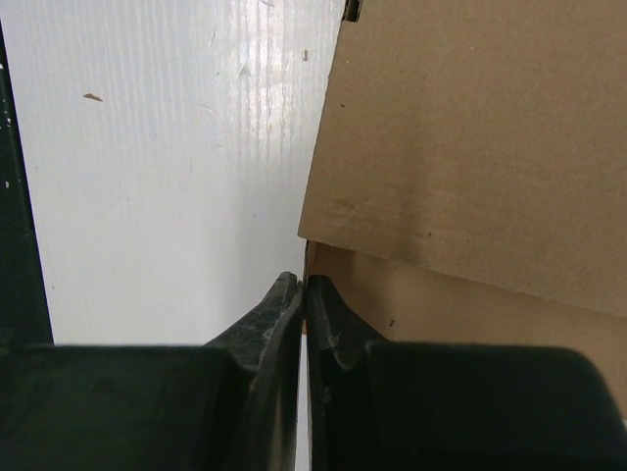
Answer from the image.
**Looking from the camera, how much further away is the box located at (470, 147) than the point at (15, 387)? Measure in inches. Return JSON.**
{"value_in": 3.0}

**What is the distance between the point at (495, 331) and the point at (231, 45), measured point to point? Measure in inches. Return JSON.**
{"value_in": 6.5}

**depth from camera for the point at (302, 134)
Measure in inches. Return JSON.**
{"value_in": 6.7}

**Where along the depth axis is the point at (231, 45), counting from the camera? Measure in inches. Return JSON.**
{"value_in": 6.5}

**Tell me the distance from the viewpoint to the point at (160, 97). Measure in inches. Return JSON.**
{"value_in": 6.9}

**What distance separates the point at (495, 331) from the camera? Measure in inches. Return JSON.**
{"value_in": 6.3}

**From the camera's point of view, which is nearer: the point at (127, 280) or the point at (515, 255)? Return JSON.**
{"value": "point at (515, 255)"}

